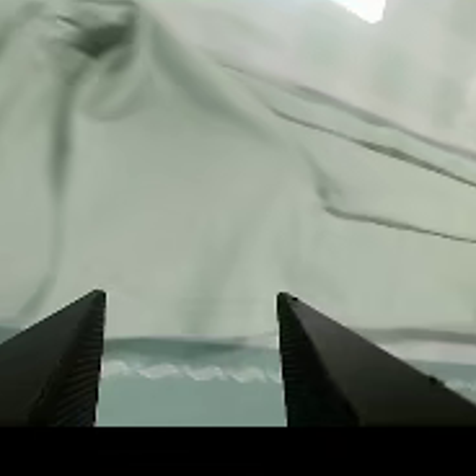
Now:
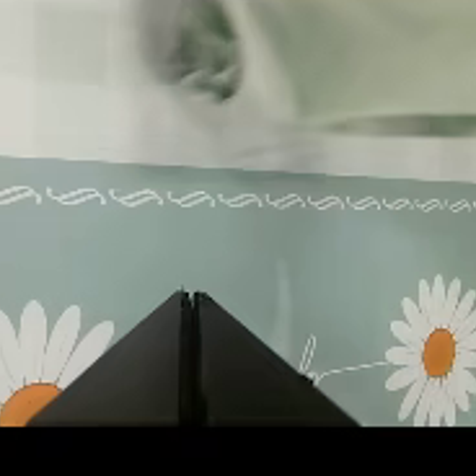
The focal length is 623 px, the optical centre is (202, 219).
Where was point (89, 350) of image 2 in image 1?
out of view
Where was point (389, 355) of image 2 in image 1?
out of view
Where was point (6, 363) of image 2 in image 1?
out of view
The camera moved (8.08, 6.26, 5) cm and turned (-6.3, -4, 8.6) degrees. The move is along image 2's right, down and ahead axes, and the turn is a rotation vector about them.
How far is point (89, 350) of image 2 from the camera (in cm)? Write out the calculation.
Match in image 1: out of view, so can't triangulate
Depth: about 32.3 cm
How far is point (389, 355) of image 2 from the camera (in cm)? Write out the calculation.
Match in image 1: out of view, so can't triangulate
Depth: about 44.3 cm
